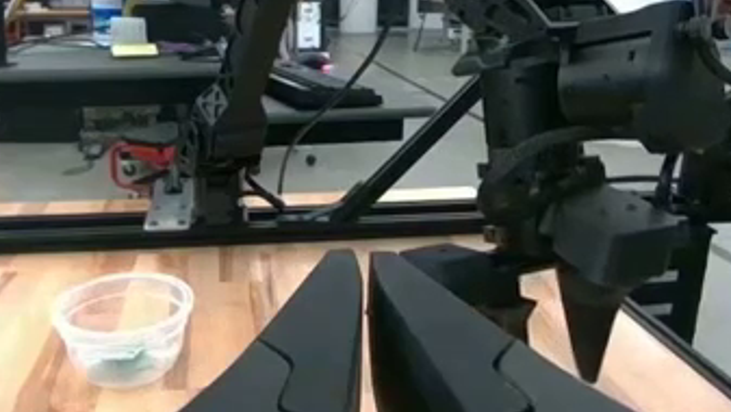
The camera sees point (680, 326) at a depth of 90.7 cm.
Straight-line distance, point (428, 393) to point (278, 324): 1.8 cm.
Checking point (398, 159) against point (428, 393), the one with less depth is point (428, 393).
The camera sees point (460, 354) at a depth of 7.4 cm.
